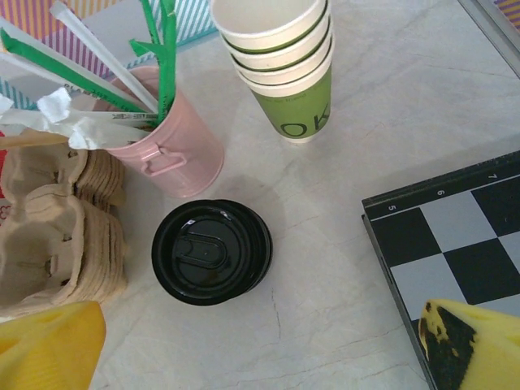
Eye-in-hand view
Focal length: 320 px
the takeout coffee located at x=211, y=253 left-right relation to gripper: left
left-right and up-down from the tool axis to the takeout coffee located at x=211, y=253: left by 4.3 centimeters / down by 10.2 centimeters
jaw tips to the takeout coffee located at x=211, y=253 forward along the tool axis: 17.0 centimeters
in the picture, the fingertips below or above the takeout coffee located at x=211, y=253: below
